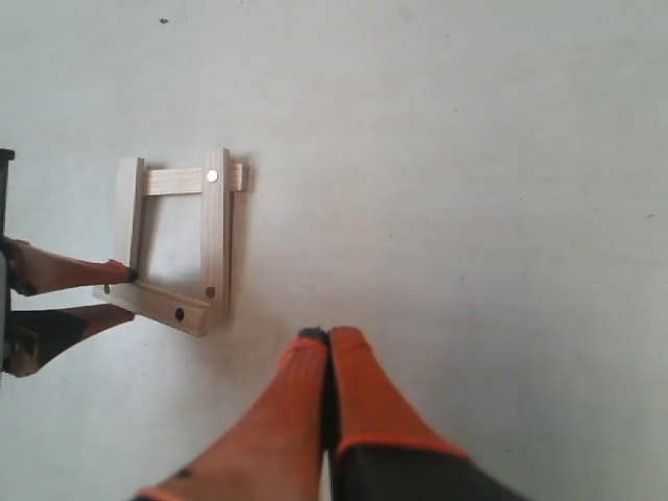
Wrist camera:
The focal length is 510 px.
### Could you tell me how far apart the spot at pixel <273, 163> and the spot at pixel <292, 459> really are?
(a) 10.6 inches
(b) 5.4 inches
(a)

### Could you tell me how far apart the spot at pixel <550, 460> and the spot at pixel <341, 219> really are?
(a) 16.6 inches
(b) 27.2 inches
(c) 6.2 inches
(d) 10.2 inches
(c)

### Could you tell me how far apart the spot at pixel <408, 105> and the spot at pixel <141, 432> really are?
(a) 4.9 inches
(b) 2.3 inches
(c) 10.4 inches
(c)

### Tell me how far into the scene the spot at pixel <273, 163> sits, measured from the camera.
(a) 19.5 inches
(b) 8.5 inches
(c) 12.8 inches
(c)

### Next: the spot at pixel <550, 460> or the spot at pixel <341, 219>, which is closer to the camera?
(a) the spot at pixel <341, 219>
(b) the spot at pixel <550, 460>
(b)

